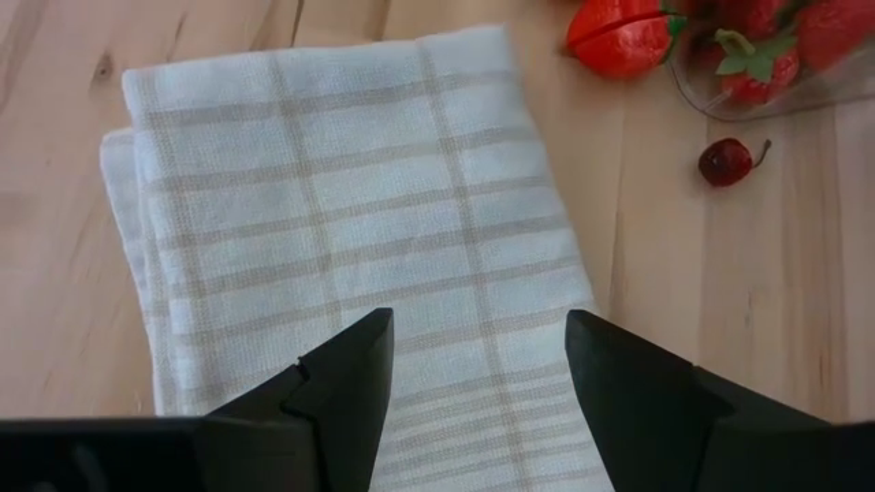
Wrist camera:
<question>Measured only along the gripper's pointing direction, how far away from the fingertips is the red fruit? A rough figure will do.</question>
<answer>13 centimeters</answer>
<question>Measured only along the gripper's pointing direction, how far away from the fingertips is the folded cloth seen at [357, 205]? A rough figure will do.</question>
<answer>8 centimeters</answer>
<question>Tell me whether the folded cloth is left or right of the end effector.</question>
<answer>left</answer>
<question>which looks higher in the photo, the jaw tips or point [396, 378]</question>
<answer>the jaw tips</answer>
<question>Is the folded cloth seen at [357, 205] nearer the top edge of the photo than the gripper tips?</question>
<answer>yes</answer>
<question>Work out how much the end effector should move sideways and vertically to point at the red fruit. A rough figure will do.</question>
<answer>7 centimeters to the right, 8 centimeters up</answer>
